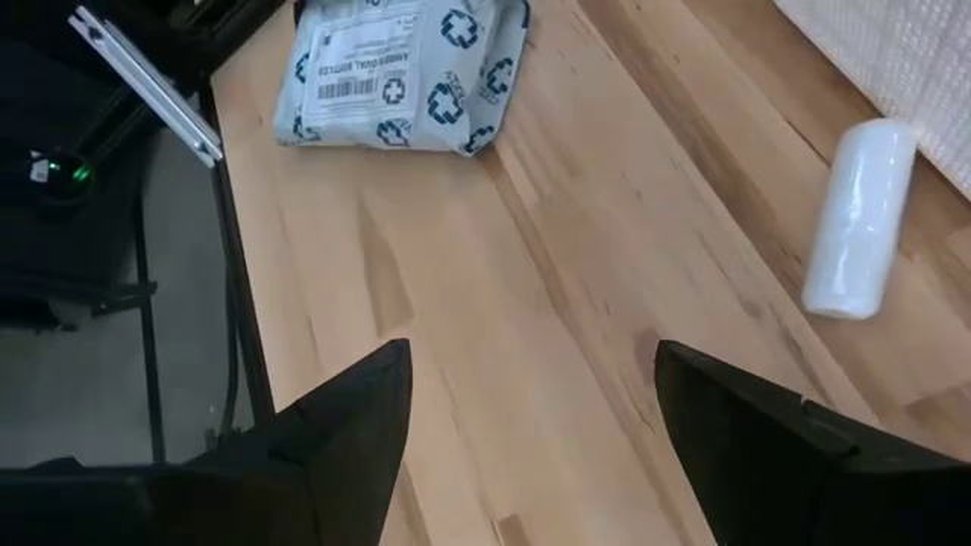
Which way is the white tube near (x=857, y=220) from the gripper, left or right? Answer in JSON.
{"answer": "right"}
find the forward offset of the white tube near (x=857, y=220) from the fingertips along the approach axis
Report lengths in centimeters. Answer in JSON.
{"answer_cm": 9.2}
